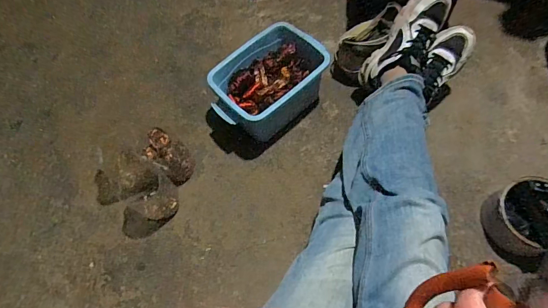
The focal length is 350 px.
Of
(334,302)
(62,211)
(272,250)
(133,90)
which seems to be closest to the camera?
(334,302)

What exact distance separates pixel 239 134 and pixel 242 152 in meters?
0.047

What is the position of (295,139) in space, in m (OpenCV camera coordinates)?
(0.058, -0.037, 0.926)

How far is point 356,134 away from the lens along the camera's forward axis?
0.745 m

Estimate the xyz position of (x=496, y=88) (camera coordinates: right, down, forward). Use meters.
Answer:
(0.599, -0.177, 0.947)

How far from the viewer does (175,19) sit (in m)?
1.141

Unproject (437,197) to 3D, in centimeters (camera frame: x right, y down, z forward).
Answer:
(27.1, 7.3, 58.2)

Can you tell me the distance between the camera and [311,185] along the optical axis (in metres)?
0.866

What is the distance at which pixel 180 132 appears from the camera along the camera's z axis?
94.6 centimetres

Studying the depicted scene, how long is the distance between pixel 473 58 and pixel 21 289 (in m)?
1.308

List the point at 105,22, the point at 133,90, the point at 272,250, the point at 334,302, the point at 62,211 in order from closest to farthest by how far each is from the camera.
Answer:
the point at 334,302 < the point at 272,250 < the point at 62,211 < the point at 133,90 < the point at 105,22

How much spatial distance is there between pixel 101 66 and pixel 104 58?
0.105 ft

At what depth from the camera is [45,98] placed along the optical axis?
104.7cm

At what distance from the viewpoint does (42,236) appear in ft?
2.905

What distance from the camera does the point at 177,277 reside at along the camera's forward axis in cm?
81.2

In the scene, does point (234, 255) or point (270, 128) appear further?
point (270, 128)

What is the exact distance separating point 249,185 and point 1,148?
75.1 centimetres

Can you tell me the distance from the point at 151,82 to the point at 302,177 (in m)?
0.538

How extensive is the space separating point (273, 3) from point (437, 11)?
0.543 metres

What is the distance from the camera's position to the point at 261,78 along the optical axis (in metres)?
0.891

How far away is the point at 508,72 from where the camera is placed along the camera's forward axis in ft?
3.137

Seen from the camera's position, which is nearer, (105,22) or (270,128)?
(270,128)

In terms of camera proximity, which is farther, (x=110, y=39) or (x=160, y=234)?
(x=110, y=39)
